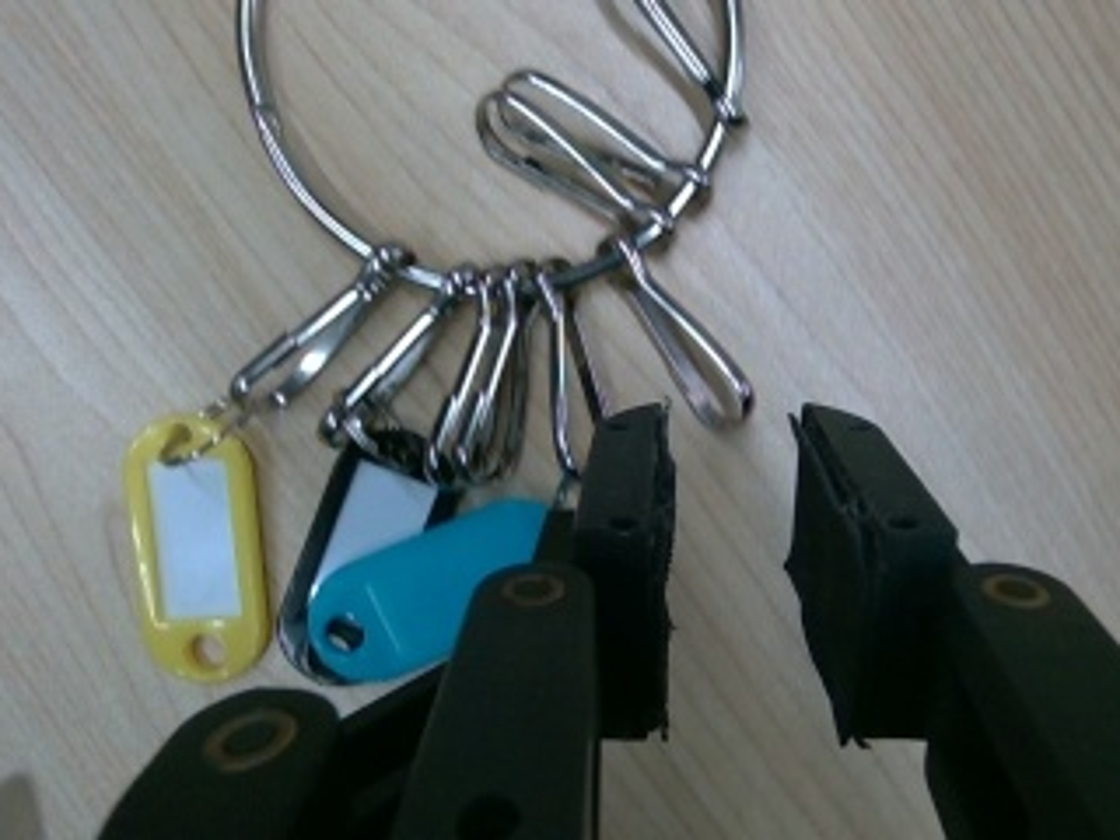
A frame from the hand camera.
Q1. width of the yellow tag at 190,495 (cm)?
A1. About 2.1 cm.

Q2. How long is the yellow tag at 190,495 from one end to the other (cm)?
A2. Maybe 4.7 cm.

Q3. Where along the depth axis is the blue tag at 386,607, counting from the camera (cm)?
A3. Depth: 12.9 cm.

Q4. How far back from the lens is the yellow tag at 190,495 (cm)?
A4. I'd estimate 13.0 cm.

